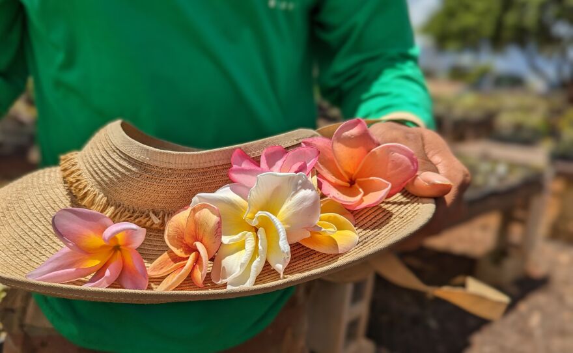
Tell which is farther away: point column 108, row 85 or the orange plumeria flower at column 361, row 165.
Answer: point column 108, row 85
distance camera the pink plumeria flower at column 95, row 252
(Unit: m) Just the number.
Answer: 0.440
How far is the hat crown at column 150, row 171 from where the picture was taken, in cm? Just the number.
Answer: 46.7
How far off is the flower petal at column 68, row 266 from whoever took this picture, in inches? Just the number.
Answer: 17.1
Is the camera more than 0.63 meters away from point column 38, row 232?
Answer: No.
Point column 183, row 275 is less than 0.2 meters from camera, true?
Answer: No.
